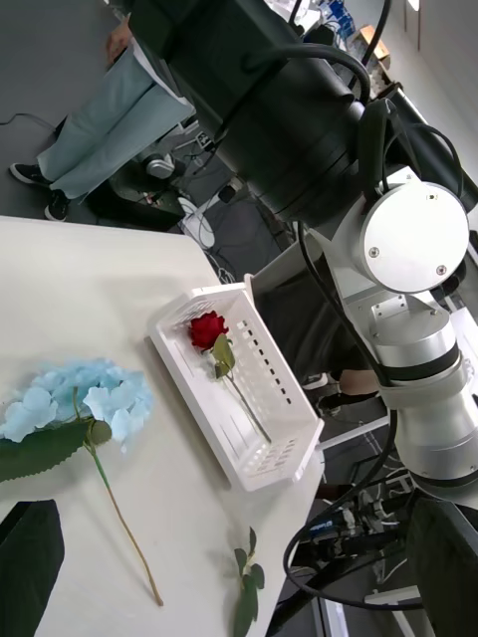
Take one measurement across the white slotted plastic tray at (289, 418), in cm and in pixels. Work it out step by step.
True span: about 36.1 cm
Edge pixels: (186, 293), (292, 481)
Apparent span = sqrt((292 - 186)^2 + (481 - 293)^2) = 216 px
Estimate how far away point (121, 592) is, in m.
0.431
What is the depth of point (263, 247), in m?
3.929
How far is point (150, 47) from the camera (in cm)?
20.7
